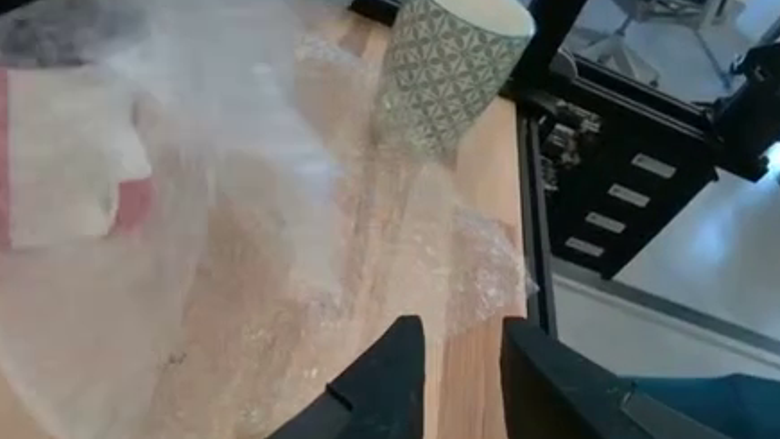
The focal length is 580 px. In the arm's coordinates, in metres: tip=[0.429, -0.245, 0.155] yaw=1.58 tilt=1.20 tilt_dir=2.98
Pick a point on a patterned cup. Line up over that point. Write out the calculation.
Patterned cup: pixel (450, 42)
Where the gripper would land: below the picture
Error right in the picture: about 0.032 m
Error up in the picture: about 0.262 m
Picture right, in the arm's axes = (cos(yaw), sin(yaw)) = (cos(1.58), sin(1.58)) = (-0.009, 1.000)
Picture up, in the arm's axes = (-sin(yaw), cos(yaw)) = (-1.000, -0.009)
Move = error right * picture right + error up * picture up = 0.032 * (-0.009, 1.000) + 0.262 * (-1.000, -0.009) = (-0.262, 0.030) m
Goal = tip + move = (0.429, -0.245) + (-0.262, 0.030) = (0.167, -0.215) m
Distance to move = sqrt((-0.262)^2 + 0.030^2) = 0.264 m
Already lined up (within 0.02 m)? 0.264 >= 0.02, so no
